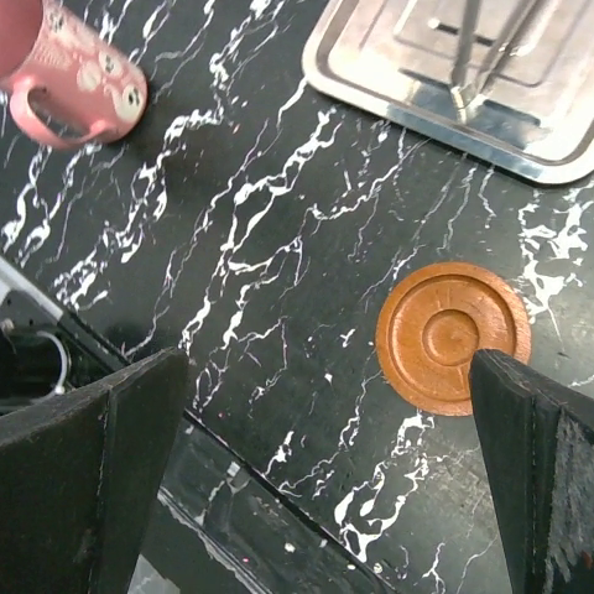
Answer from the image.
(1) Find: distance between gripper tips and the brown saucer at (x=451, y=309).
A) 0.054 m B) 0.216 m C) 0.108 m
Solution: B
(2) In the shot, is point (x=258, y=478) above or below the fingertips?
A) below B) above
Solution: A
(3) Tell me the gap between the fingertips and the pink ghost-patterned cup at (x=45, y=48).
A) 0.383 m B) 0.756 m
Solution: A
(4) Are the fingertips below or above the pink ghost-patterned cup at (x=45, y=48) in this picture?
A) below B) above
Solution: A
